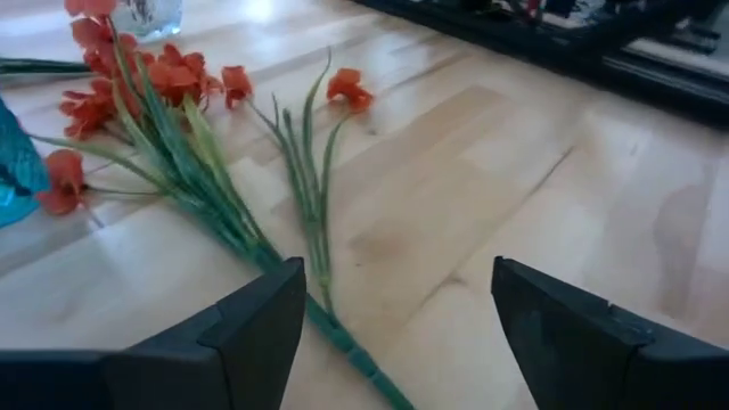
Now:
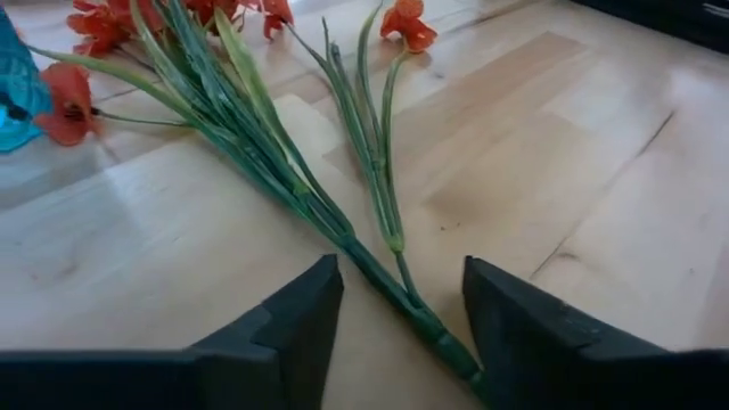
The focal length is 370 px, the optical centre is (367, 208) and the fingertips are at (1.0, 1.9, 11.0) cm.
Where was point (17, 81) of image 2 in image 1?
[23, 167]
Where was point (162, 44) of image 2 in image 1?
[140, 126]
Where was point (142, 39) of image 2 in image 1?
[124, 121]
